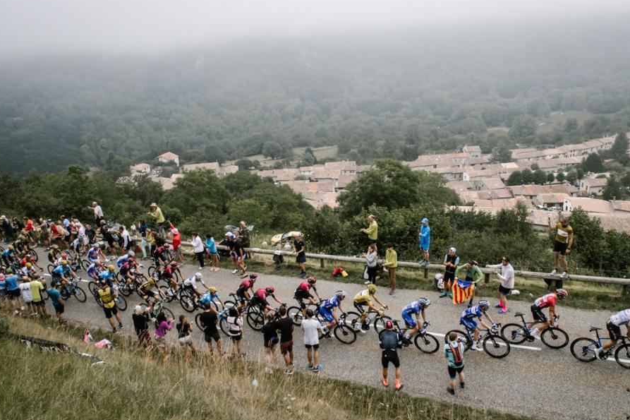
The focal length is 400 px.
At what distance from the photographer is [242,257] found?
15.1m

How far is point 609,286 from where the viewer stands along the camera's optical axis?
1310cm

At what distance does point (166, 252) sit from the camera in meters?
16.4

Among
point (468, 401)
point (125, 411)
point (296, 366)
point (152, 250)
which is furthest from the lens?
point (152, 250)

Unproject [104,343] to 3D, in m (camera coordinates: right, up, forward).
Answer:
(-5.50, -3.49, 10.59)

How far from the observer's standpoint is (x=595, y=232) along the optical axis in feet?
70.5

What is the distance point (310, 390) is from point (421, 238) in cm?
708

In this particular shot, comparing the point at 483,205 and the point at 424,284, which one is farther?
the point at 483,205

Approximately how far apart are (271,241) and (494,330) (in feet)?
60.1

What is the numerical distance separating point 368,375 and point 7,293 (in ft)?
41.6

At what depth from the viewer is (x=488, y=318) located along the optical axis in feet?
30.2

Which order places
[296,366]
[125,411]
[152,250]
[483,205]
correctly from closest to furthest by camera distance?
[125,411] < [296,366] < [152,250] < [483,205]

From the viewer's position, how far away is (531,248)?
61.8 ft

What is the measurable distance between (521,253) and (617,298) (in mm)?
5756

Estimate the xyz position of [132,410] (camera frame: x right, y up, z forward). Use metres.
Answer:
(-2.67, -2.93, 5.91)

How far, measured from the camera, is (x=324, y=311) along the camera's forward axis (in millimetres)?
10456

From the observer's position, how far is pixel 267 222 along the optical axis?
47.8 meters

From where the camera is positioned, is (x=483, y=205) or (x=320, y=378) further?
(x=483, y=205)

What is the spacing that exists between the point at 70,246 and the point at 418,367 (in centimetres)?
1749

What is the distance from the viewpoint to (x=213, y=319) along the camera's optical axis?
9791 mm

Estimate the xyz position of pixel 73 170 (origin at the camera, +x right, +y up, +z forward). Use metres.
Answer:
(-21.48, 3.49, 36.22)

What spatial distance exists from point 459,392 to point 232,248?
9.78 m
